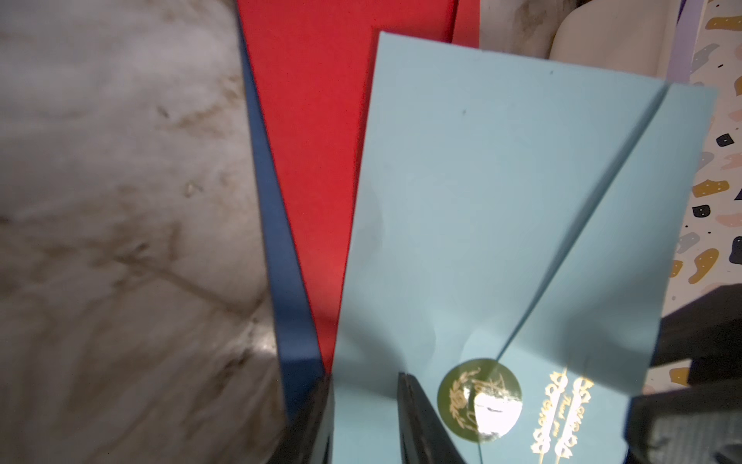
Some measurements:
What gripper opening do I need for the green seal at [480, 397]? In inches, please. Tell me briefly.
Close to 1.2 inches.
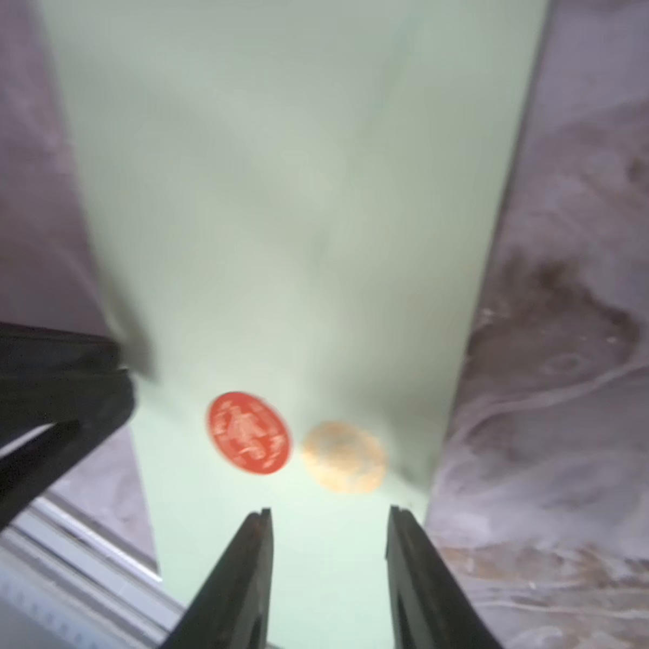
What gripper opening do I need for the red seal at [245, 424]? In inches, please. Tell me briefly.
Close to 1.2 inches.
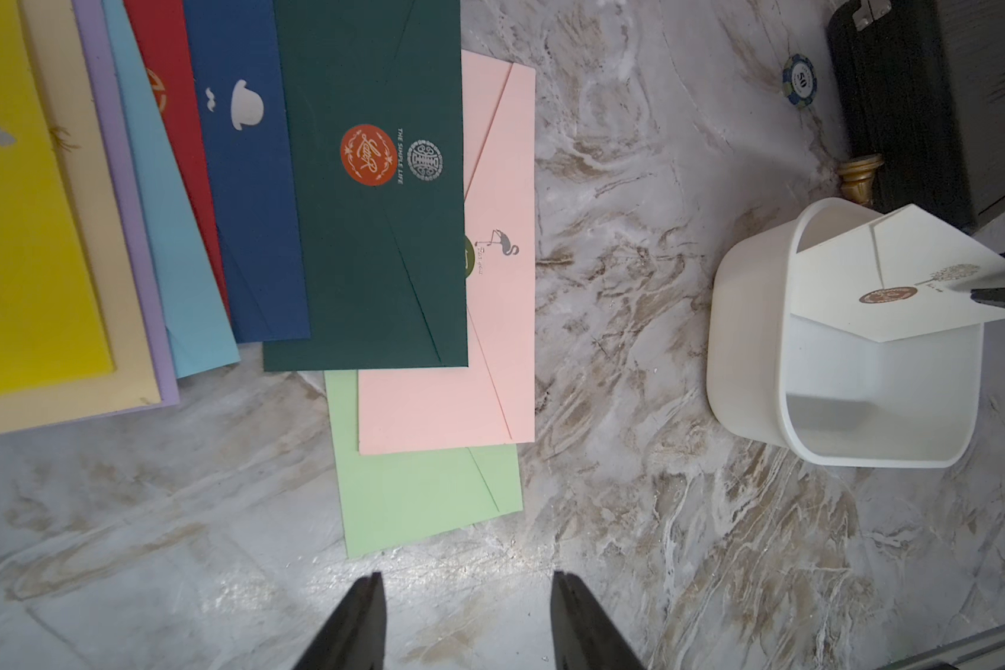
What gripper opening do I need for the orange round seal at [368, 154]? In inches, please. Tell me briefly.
Close to 1.2 inches.
